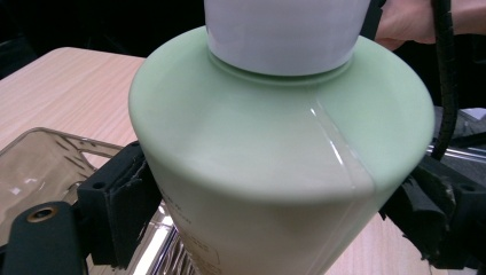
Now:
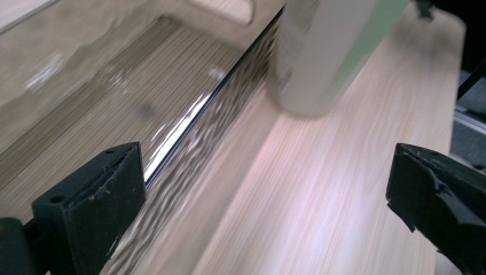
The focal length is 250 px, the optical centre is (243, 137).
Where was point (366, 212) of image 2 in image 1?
out of view
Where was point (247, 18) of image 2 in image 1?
hidden
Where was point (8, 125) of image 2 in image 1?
out of view
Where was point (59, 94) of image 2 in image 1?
out of view
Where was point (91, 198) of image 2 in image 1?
on the gripper
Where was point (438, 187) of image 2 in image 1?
on the gripper
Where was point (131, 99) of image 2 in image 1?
out of view
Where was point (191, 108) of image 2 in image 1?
out of view
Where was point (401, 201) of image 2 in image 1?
on the gripper
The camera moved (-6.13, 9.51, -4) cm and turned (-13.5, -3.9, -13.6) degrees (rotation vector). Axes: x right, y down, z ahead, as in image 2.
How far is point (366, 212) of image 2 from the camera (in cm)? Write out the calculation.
Same point in image 1: out of view, so can't triangulate
Estimated depth ≈ 21.1 cm
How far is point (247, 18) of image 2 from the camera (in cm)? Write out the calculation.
Same point in image 1: hidden, so can't triangulate
Estimated depth ≈ 32.3 cm
